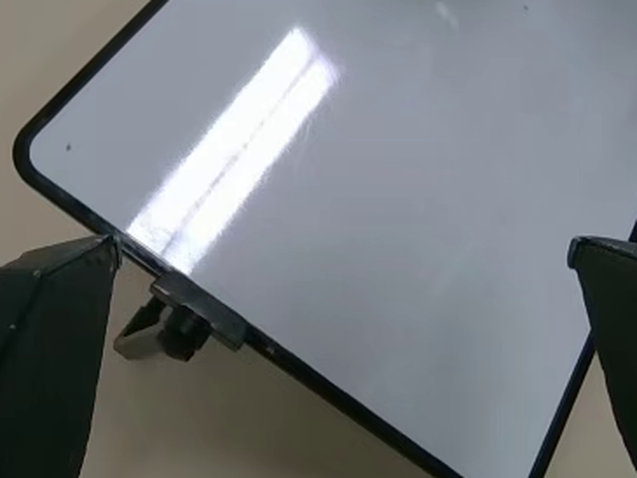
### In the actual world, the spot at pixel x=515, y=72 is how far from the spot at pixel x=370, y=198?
Roughly 84 mm in a straight line.

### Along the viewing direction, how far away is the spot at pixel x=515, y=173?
That's 246 mm.

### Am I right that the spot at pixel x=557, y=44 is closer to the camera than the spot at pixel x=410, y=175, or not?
No

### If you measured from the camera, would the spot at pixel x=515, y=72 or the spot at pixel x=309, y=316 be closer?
Pretty sure it's the spot at pixel x=309, y=316.

